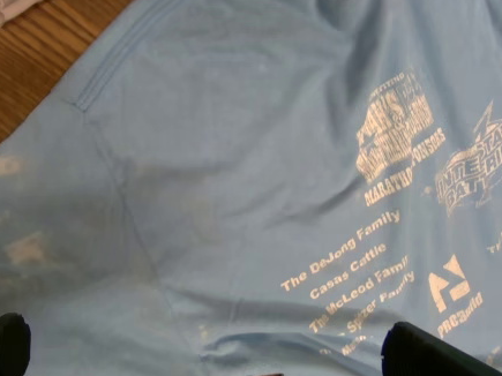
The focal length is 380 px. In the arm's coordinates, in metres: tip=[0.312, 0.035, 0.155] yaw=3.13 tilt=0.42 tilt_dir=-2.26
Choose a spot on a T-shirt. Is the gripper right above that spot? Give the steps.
T-shirt: at (281, 182)
Spot straight below the gripper: (141, 221)
Error right in the image ≈ 0.102 m
Error up in the image ≈ 0.025 m
Image right, in the arm's axes = (cos(yaw), sin(yaw)) = (cos(3.13), sin(3.13)) = (-1.000, 0.012)
Image up, in the arm's axes = (-sin(yaw), cos(yaw)) = (-0.012, -1.000)
Move = error right × image right + error up × image up = 0.102 × (-1.000, 0.012) + 0.025 × (-0.012, -1.000) = (-0.102, -0.024) m
New position = tip + move = (0.312, 0.035) + (-0.102, -0.024) = (0.210, 0.011) m
Distance to move = √((-0.102)² + (-0.024)²) = 0.105 m
Lined up (within 0.02 m)? 0.105 ≥ 0.02, so no
